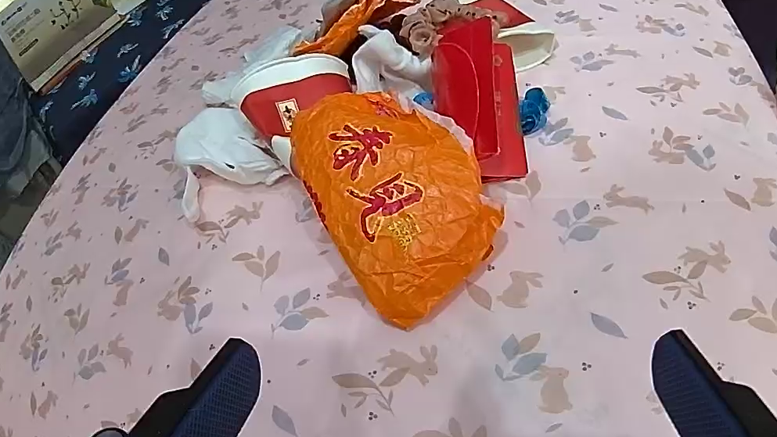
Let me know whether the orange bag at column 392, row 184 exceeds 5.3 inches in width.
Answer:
Nope
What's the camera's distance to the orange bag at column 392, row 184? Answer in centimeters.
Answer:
31 centimeters
